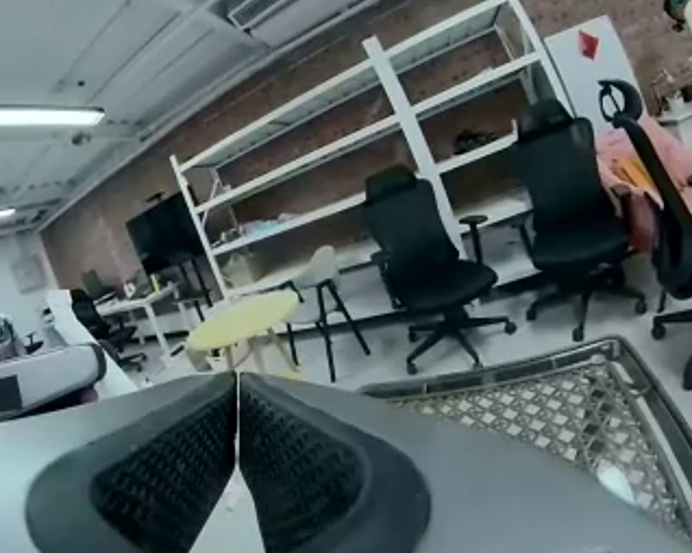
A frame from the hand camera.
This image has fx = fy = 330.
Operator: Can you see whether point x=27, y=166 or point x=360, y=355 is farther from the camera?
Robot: point x=27, y=166
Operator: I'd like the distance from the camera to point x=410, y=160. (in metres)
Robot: 2.67 m
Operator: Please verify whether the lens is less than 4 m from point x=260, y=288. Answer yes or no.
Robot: yes
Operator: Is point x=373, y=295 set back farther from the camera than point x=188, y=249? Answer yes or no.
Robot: no
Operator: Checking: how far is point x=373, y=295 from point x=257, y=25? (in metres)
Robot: 2.31 m
